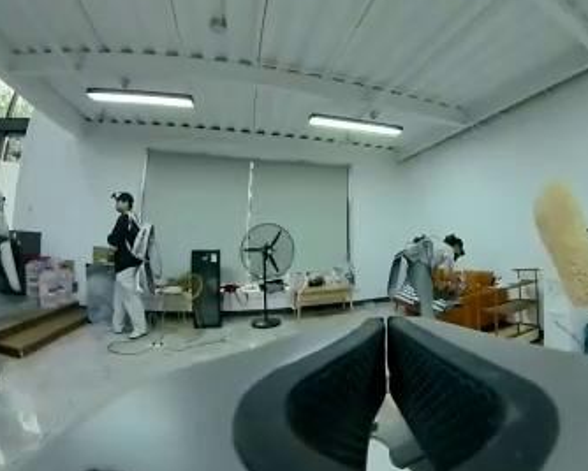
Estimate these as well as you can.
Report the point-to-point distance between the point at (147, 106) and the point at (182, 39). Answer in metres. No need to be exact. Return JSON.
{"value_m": 1.7}
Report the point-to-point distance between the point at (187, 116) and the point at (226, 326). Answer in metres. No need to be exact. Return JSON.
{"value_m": 3.0}
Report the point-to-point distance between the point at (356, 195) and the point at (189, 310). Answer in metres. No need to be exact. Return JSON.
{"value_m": 3.3}
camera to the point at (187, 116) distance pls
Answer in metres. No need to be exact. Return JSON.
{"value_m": 3.8}
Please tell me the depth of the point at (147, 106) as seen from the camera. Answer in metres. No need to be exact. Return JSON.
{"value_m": 3.4}
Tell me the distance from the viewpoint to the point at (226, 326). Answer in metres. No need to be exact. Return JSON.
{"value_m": 3.8}
